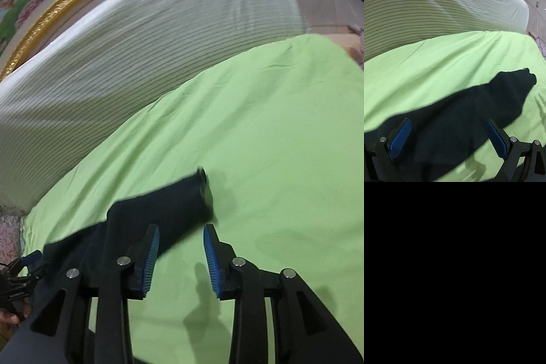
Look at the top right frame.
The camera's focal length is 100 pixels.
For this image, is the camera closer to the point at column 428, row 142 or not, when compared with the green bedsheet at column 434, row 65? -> Yes
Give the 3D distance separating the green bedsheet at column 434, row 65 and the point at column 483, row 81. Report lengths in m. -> About 0.122 metres
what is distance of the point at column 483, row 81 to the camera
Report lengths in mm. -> About 221 millimetres
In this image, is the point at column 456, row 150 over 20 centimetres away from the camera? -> No
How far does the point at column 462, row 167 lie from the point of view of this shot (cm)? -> About 13.0 centimetres
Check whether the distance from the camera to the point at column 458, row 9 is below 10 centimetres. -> No
